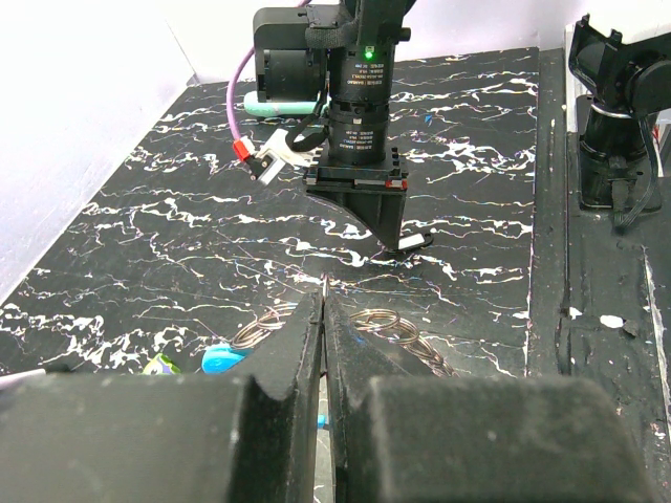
distance from camera to point 506,253?
A. 199 centimeters
B. 42 centimeters
C. 91 centimeters
Answer: B
Point 285,216 is how far from the camera?
A. 55 centimeters
B. 104 centimeters
Answer: A
What's the distance from my viewpoint to point 176,353?
A. 46 centimeters
B. 80 centimeters
Answer: A
Estimate the camera's range to point 356,250.
A. 78 centimeters
B. 127 centimeters
C. 48 centimeters
D. 29 centimeters
Answer: C
